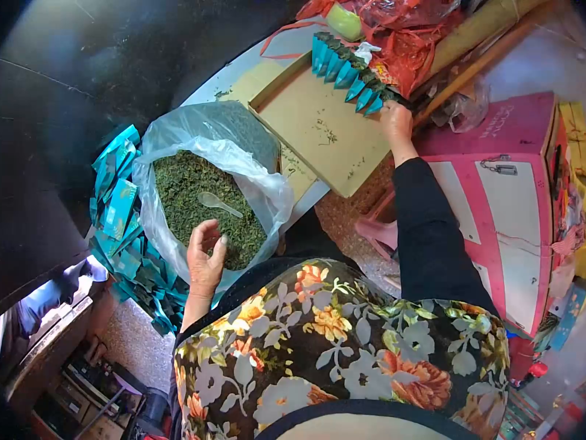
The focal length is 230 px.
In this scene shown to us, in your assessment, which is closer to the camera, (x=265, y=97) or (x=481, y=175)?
(x=265, y=97)

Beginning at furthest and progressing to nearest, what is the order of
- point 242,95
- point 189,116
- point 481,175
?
point 481,175
point 242,95
point 189,116

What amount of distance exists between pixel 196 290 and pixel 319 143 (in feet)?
1.49

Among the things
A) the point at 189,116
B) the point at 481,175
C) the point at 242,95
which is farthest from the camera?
the point at 481,175

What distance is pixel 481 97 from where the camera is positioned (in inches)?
24.99

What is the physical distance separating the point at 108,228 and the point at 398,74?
916 mm

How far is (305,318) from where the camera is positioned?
0.18m

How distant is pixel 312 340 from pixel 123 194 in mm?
460

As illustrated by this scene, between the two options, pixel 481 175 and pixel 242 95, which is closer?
pixel 242 95

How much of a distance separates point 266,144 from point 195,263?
0.30 m

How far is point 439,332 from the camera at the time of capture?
0.428ft

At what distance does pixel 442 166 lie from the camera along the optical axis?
28.93 inches

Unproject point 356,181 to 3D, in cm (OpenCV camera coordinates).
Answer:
(16.8, -10.3, 58.0)

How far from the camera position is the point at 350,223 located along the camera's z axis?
120.8 cm

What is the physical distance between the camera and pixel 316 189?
585 millimetres

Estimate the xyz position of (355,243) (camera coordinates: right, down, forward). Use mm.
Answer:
(357, 136, 1252)

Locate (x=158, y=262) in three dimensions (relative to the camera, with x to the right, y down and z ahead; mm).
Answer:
(-323, 101, 464)

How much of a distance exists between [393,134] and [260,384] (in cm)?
46.2

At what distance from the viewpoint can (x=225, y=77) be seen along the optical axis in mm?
502

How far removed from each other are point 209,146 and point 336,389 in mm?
378

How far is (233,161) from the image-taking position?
35.8cm

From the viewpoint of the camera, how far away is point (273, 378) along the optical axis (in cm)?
15.1
